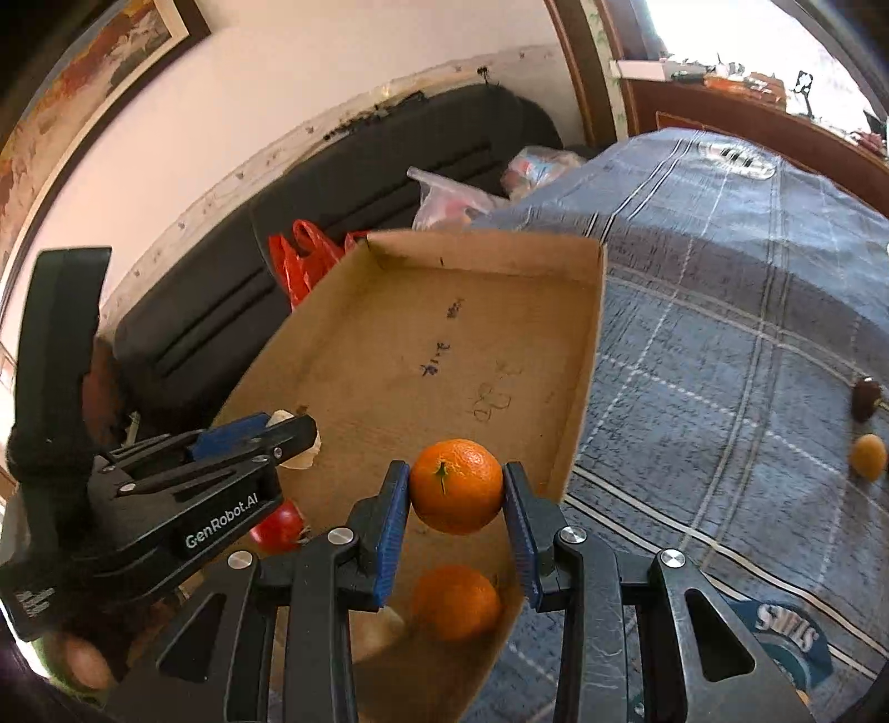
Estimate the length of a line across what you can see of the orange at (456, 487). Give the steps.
True size ≈ 3.2 cm
Edge pixels: (456, 439), (456, 534)
Size in the image = 534 - 439 = 95 px
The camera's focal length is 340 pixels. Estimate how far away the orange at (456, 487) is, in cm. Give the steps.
Distance = focal length * true size / size in the image = 340 * 3.2 / 95 = 11.5 cm
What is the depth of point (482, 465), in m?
0.11
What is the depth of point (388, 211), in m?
0.92
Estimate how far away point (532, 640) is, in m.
0.11
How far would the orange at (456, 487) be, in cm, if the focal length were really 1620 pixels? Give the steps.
Distance = focal length * true size / size in the image = 1620 * 3.2 / 95 = 54.6 cm
